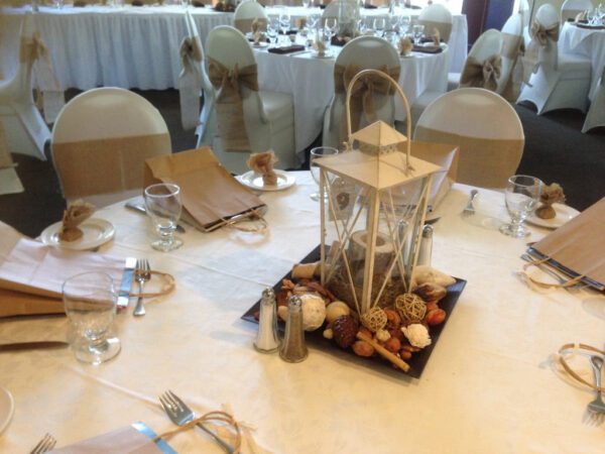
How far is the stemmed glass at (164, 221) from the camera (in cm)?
105.6
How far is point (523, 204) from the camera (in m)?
1.139
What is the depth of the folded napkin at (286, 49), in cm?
308.6
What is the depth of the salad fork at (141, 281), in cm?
95.6
